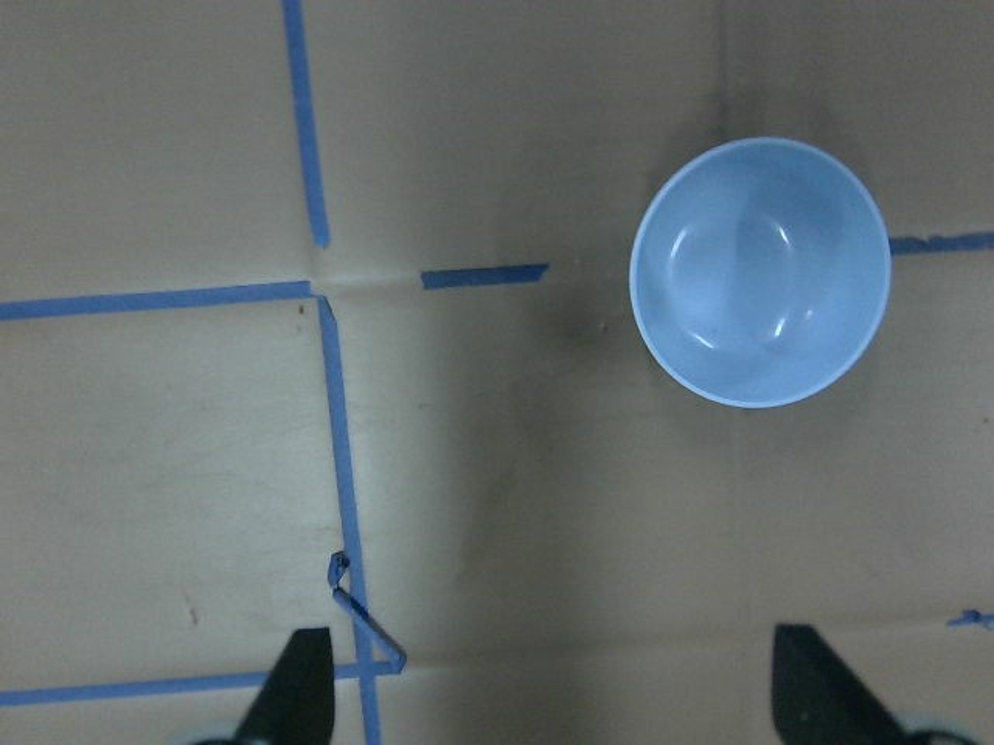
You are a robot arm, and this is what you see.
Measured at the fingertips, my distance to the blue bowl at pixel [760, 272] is 0.30 metres.
